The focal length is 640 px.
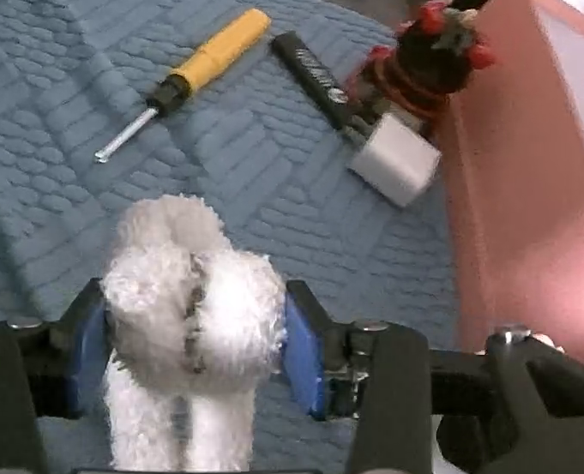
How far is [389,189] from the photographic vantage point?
39.1 cm

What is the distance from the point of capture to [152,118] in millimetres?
345

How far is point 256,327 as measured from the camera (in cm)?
14.5

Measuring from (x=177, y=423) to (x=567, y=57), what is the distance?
0.449 meters

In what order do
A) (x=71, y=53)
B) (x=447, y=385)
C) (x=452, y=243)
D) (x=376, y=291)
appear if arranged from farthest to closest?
(x=452, y=243), (x=376, y=291), (x=71, y=53), (x=447, y=385)

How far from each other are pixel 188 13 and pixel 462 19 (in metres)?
0.179

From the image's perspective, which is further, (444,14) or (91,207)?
(444,14)

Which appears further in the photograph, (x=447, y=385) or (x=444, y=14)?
(x=444, y=14)

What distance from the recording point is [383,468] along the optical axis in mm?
70

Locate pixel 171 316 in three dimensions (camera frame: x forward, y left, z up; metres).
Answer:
(0.142, 0.026, -0.018)

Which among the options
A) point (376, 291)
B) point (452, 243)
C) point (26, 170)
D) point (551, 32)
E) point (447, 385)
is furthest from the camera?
point (551, 32)

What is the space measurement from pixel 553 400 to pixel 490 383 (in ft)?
0.040

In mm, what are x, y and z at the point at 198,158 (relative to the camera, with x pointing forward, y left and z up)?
(344, 50, 43)

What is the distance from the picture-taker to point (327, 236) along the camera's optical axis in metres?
0.368

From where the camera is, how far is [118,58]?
0.352 m

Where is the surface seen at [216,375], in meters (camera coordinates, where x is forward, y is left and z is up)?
(0.149, 0.017, -0.033)

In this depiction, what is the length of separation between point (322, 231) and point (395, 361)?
271 mm

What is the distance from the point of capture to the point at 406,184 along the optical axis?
15.14 inches

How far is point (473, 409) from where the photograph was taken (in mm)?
107

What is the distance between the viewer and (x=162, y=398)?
15.6 centimetres

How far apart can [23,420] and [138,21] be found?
1.125 ft

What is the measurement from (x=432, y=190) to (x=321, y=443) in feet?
0.640

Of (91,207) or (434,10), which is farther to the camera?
(434,10)
